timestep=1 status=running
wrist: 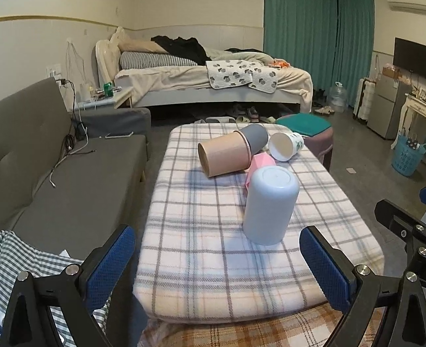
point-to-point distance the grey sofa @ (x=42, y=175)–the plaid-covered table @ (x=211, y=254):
0.936 metres
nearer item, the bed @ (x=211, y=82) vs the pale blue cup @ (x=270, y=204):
the pale blue cup
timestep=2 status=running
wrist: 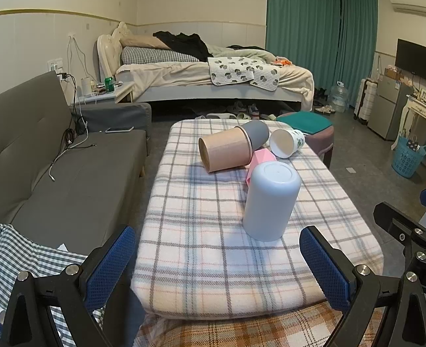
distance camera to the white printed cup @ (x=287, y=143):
0.456 metres
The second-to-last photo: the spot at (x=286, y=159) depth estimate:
0.466 metres
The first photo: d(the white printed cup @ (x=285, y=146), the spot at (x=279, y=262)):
0.292 metres
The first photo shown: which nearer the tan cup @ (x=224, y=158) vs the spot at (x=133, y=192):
the tan cup @ (x=224, y=158)
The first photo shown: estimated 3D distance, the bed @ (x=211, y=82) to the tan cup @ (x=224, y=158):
1.551 metres
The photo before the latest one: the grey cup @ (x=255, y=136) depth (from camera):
0.464 metres
